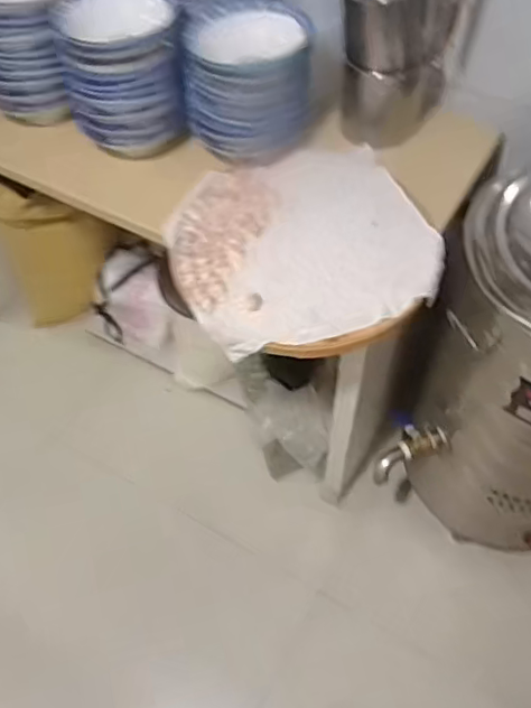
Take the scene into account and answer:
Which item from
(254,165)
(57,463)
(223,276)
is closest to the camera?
(223,276)

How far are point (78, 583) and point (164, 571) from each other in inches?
8.30

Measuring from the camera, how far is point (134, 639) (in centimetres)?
141.7

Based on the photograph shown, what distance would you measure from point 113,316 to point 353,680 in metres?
1.014

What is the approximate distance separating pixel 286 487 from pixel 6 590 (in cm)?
69.6

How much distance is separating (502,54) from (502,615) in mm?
1195

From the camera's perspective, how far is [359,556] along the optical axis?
1.492 meters

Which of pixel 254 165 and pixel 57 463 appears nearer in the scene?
pixel 254 165

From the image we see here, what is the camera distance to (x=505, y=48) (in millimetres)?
1345

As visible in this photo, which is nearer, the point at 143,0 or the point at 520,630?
the point at 143,0

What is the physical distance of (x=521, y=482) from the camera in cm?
119.8

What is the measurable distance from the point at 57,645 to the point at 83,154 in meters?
1.048

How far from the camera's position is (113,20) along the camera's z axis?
3.309 feet

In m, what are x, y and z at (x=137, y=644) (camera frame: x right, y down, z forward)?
(-0.277, 0.628, 1.412)

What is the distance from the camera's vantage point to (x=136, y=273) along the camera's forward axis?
64.22 inches

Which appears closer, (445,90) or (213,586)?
(445,90)

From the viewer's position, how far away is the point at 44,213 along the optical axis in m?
1.514

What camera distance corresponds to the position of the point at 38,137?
4.229ft

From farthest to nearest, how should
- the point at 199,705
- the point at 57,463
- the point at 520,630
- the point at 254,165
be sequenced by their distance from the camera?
the point at 57,463, the point at 520,630, the point at 199,705, the point at 254,165

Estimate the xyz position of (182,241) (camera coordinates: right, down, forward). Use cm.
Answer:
(-13.0, -17.4, 101.3)

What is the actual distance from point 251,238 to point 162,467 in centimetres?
84.7

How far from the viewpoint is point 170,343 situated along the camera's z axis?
166.2cm

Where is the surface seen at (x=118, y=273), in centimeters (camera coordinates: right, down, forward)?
(-37.0, -20.1, 163.4)
